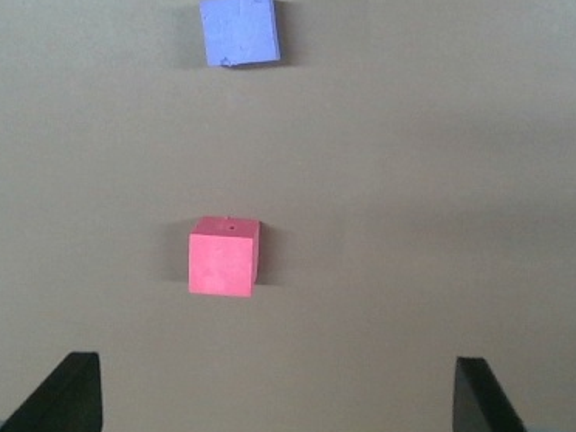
<question>Distance and direction, both horizontal and vertical, from the gripper's aim to the purple-blue cube at pixel 237,22?</question>
<answer>0.059 m left; 0.154 m up.</answer>
<question>How far does the hand have to reach forward to get level with the purple-blue cube at pixel 237,22?</question>
<answer>0.376 m.</answer>
<question>How far should the end effector advance along its axis to be level with the red-pink cube at pixel 223,254?</question>
<answer>0.396 m.</answer>
<question>How far does the red-pink cube at pixel 223,254 sit to either side of the jaws?</question>
<answer>0.077 m left.</answer>
